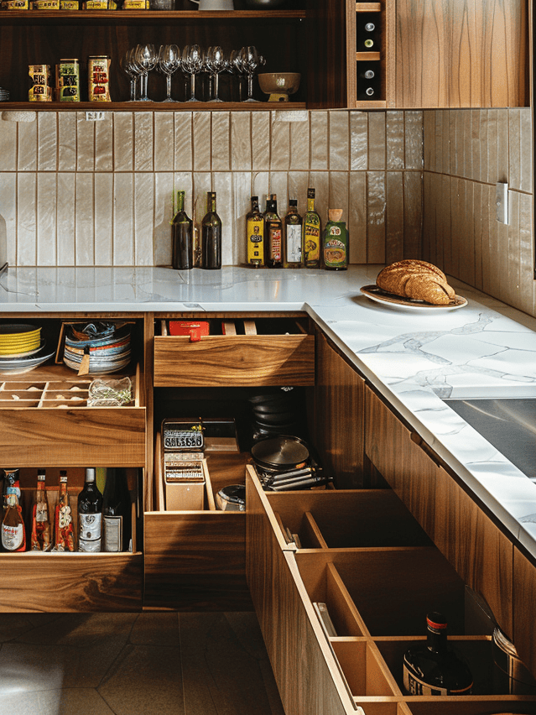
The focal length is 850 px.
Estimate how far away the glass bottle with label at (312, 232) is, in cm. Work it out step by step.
Opposite edges: (311, 187), (311, 267)
Actual size ≈ 29.4 cm
Size in the image = 267 - 187 = 80 px
Distance from the camera = focal length · actual size / size in the image = 850 · 29.4 / 80 = 312.4 cm
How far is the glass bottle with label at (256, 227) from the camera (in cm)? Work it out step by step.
Opposite edges: (254, 195), (255, 267)
Actual size ≈ 26.3 cm
Size in the image = √((255 - 254)² + (267 - 195)²) = 72 px
Distance from the camera = focal length · actual size / size in the image = 850 · 26.3 / 72 = 310.5 cm
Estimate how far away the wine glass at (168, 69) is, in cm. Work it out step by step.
Opposite edges: (169, 43), (169, 102)
Actual size ≈ 19.6 cm
Size in the image = 102 - 43 = 59 px
Distance from the camera = focal length · actual size / size in the image = 850 · 19.6 / 59 = 282.4 cm
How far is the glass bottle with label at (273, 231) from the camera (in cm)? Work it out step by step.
Opposite edges: (274, 194), (273, 268)
Actual size ≈ 27.0 cm
Size in the image = √((274 - 273)² + (268 - 194)²) = 74 px
Distance from the camera = focal length · actual size / size in the image = 850 · 27.0 / 74 = 310.1 cm
